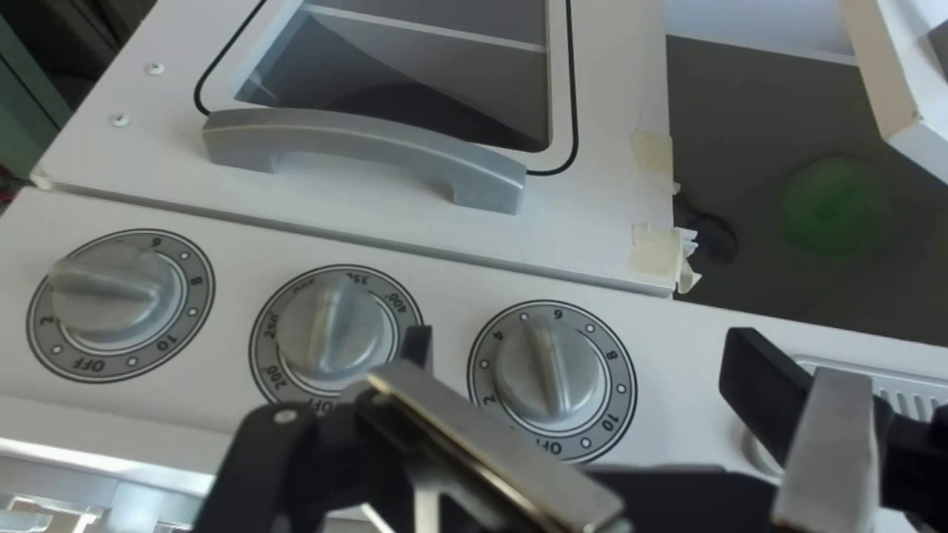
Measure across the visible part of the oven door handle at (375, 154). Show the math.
Actual size ≈ 12.2 cm
Opposite edges: (204, 125), (525, 180)
Size in the image = sqrt((525 - 204)^2 + (180 - 125)^2) = 326 px
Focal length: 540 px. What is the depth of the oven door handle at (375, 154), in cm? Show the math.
Depth = focal length * actual size / size in the image = 540 * 12.2 / 326 = 20.2 cm
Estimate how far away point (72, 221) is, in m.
0.20
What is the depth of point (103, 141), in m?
0.22
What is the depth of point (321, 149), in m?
0.20
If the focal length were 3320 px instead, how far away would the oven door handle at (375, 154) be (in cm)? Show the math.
Depth = focal length * actual size / size in the image = 3320 * 12.2 / 326 = 124.2 cm
